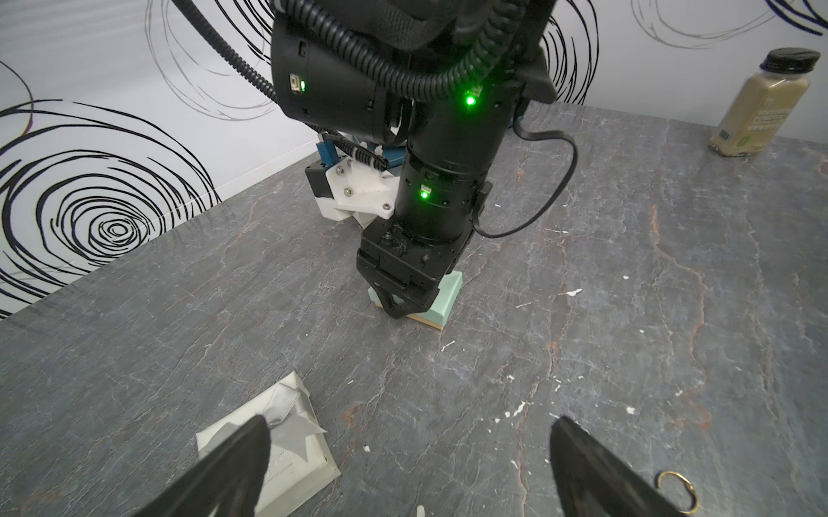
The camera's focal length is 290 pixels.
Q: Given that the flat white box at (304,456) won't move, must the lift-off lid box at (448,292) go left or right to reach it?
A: left
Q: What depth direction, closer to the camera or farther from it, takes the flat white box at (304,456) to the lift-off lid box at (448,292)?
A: farther
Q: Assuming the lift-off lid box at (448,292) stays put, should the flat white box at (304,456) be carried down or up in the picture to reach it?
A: up
